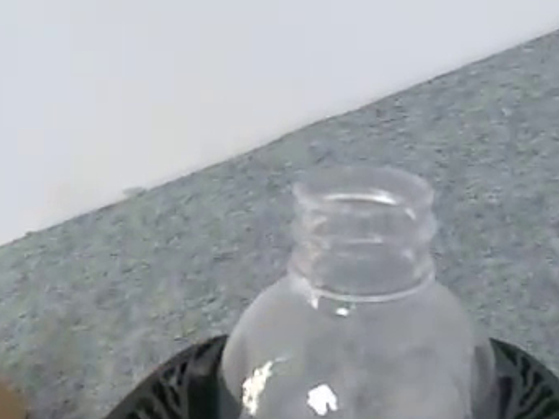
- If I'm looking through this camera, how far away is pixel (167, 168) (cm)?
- Looks like 48.3cm.
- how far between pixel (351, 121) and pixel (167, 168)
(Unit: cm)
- My estimate is 12.2cm.
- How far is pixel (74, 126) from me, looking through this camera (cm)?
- About 45.6cm from the camera.
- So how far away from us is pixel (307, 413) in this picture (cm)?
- It's roughly 10.8cm from the lens.
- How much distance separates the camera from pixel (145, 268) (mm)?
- Roughly 421mm from the viewpoint.
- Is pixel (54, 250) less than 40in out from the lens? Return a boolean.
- true
